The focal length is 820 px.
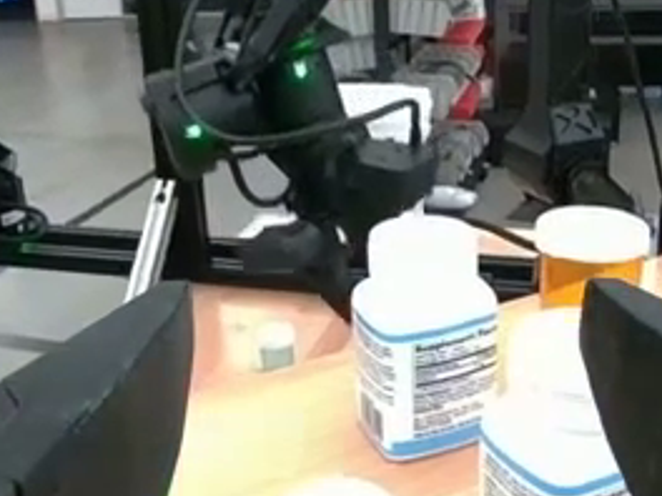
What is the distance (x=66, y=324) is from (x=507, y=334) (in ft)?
7.579

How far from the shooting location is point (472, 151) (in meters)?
3.185

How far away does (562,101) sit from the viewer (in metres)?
0.640

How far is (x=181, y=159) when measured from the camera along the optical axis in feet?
1.822

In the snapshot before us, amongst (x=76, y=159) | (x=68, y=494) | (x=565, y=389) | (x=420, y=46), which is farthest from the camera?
(x=76, y=159)

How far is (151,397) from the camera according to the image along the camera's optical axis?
0.285 feet

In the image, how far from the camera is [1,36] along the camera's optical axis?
203.97 inches

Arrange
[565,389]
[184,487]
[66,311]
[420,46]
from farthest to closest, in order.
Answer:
[420,46] > [66,311] > [184,487] > [565,389]

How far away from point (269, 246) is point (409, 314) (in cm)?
27.6

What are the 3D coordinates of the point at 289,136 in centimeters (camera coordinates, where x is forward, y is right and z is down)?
(55.0, -2.9, -7.7)

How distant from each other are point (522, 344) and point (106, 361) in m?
0.160

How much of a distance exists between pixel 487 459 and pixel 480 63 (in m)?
3.033

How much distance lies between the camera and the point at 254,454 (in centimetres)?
31.4

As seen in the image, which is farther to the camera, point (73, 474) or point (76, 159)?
point (76, 159)

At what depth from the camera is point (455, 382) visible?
0.983ft

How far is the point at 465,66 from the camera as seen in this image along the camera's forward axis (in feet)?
9.839

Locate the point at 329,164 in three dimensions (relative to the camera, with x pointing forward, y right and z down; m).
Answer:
(0.572, -0.001, -0.060)

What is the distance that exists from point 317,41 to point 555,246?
0.289m

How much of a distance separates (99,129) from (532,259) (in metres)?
3.864

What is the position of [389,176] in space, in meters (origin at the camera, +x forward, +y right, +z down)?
(0.562, 0.040, -0.051)

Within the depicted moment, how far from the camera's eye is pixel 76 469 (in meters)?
0.068

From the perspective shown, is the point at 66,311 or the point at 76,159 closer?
the point at 66,311

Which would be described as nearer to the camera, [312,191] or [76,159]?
[312,191]
